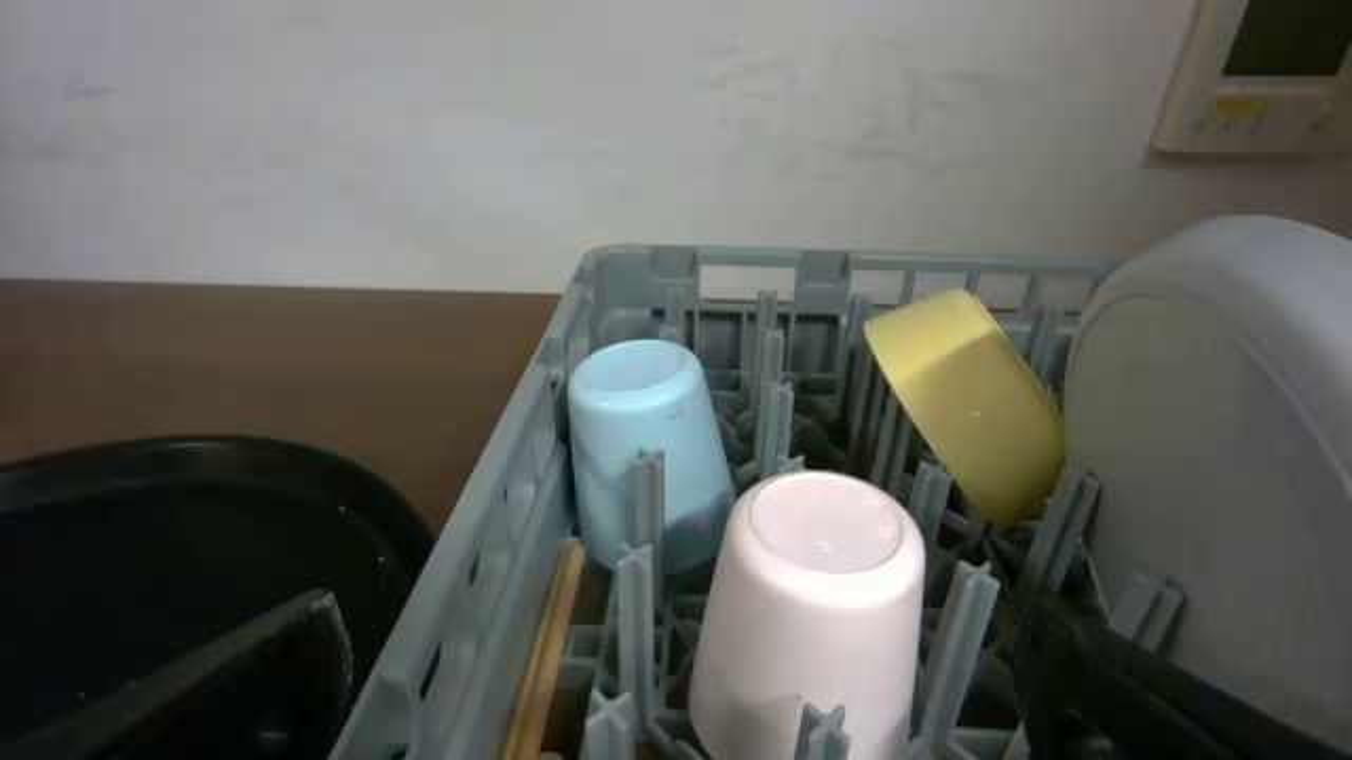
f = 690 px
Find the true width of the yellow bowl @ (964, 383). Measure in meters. 0.05 meters.
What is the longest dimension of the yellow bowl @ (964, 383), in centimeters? 10 centimeters.
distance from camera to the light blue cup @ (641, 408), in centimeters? 27 centimeters.
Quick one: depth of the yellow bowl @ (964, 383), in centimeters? 28 centimeters.
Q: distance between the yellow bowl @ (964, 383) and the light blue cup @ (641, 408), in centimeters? 13 centimeters.
